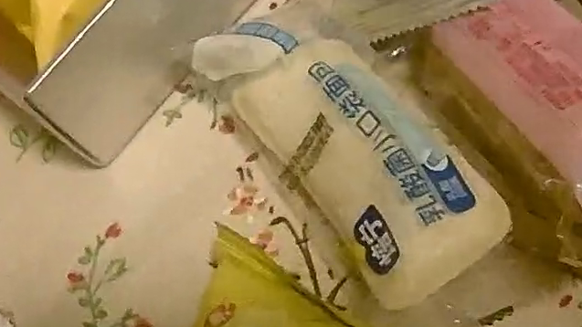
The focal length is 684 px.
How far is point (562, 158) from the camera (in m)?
0.135
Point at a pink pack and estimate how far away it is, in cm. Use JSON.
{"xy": [568, 101], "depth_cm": 14.0}
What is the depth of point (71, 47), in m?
0.177
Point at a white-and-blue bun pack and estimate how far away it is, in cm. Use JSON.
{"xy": [378, 174], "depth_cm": 16.1}
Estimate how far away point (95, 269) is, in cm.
20.1
